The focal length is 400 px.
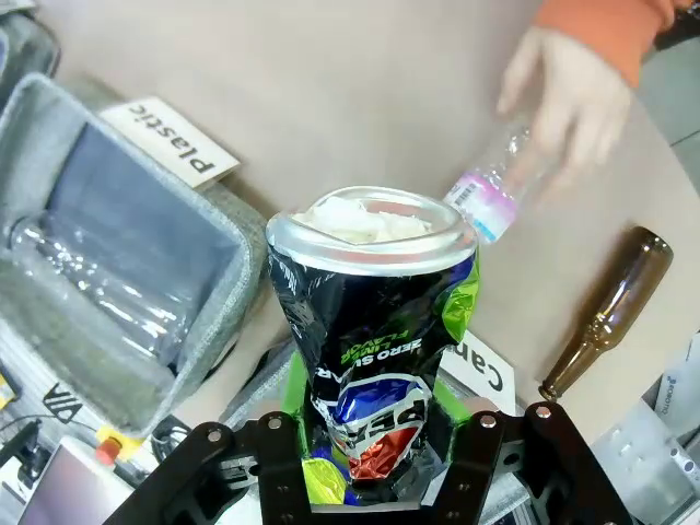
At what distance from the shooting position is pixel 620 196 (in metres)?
0.32

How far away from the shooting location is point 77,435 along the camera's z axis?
24.73 inches

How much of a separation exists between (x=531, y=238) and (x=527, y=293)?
0.05 m

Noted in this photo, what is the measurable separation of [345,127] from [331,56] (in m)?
0.06

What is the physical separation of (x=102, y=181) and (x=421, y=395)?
36.7 centimetres

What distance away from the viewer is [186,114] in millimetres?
321

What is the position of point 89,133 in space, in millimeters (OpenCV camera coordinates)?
(-263, -136, 322)

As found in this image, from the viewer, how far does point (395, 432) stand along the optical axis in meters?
0.13

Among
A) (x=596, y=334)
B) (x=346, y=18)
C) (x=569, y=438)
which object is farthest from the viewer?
(x=596, y=334)

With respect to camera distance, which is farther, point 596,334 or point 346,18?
point 596,334

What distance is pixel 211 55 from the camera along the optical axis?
30.4 centimetres

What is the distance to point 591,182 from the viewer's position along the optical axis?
1.051 ft

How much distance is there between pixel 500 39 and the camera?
0.948ft

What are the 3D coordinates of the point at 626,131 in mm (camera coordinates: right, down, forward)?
(267, -134, 303)

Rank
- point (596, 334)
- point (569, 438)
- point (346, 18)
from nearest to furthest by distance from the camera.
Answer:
point (569, 438) < point (346, 18) < point (596, 334)

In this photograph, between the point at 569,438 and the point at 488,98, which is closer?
the point at 569,438

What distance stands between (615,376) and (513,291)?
187 millimetres

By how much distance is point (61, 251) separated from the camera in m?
0.36

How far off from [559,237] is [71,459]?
94.5cm

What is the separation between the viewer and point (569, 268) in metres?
0.35

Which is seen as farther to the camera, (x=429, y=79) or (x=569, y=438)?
(x=429, y=79)

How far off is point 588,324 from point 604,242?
0.270 feet

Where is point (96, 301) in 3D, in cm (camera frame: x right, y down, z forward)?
(-27.9, 3.5, 37.4)
